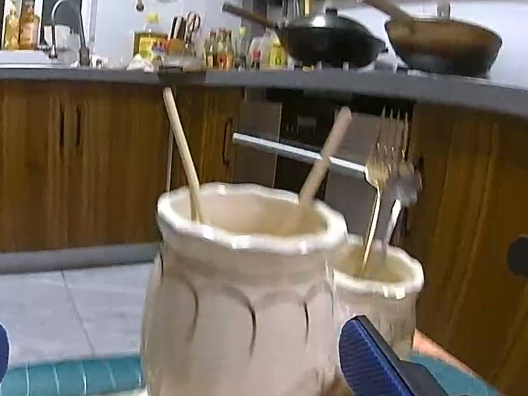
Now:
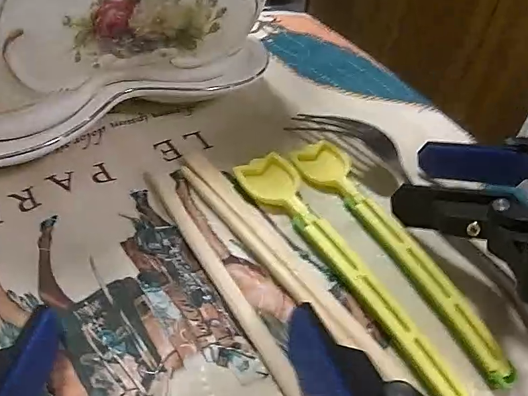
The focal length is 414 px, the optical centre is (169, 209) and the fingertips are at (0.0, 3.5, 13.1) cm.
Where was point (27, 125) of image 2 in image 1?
out of view
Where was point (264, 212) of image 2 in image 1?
out of view
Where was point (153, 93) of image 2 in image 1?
out of view
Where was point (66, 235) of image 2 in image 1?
out of view
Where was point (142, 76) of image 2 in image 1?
out of view
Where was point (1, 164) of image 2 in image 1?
out of view
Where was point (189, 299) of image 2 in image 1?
out of view
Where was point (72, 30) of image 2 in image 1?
out of view
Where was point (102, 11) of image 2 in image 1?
[321, 394]
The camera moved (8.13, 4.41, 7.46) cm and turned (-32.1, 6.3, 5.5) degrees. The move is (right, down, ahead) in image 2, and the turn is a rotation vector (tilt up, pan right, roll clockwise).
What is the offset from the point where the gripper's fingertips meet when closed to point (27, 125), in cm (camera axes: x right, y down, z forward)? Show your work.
In image 1: out of view, so can't triangulate
Depth ≈ 15.3 cm
Right of the camera ≈ -5.6 cm
Down from the camera ≈ -3.3 cm
Offset = (right, down, depth) - fingertips = (-5.6, -3.3, 15.3) - (0.0, 3.5, 13.1) = (-5.6, -6.8, 2.2) cm
If I closed now, would that point be between the fingertips? no
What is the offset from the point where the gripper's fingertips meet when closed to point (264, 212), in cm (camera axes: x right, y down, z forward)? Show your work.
In image 1: out of view, so can't triangulate
Depth ≈ 16.1 cm
Right of the camera = (x - centre x) · depth / focal length = (264 - 169) · 16.1 / 414 = 3.7 cm
Down from the camera = (y - centre y) · depth / focal length = (212 - 209) · 16.1 / 414 = 0.1 cm
Offset = (right, down, depth) - fingertips = (3.7, 0.1, 16.1) - (0.0, 3.5, 13.1) = (3.7, -3.4, 3.0) cm
If I closed now, would that point be between the fingertips? no
